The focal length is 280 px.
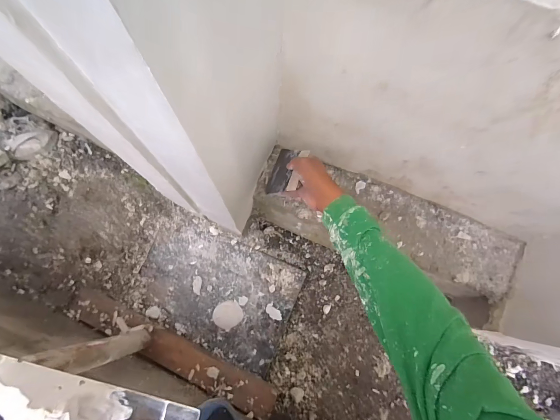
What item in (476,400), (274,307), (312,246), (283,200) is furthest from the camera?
(312,246)

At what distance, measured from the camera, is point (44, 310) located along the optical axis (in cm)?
69.5

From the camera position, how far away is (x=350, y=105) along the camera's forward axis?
414 millimetres

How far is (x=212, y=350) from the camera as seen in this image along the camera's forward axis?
70.9cm

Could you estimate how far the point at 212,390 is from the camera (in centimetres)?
65.1

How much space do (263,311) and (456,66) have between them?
2.073 ft

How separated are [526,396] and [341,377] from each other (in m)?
0.439

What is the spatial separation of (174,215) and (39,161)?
41.2 cm

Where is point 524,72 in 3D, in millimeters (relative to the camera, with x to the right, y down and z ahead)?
(243, -137, 276)

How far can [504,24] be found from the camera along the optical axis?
24.6 cm

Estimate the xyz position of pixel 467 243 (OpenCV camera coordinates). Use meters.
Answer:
(0.398, 0.072, 0.591)

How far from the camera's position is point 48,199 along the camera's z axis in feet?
2.574

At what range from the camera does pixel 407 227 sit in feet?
1.965

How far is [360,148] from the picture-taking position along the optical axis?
51.1cm

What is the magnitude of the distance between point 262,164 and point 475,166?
0.378 metres

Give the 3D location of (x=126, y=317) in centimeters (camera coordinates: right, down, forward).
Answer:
(-39.2, 27.3, 70.7)

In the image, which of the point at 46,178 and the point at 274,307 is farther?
the point at 46,178

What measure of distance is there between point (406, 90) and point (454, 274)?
423 mm

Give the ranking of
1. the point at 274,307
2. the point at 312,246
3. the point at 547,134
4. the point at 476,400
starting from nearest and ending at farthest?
the point at 476,400
the point at 547,134
the point at 274,307
the point at 312,246

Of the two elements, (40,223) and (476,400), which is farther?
(40,223)

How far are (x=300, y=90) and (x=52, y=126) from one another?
782 millimetres

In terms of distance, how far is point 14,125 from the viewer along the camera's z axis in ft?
2.461

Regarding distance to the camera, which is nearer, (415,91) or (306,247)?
(415,91)
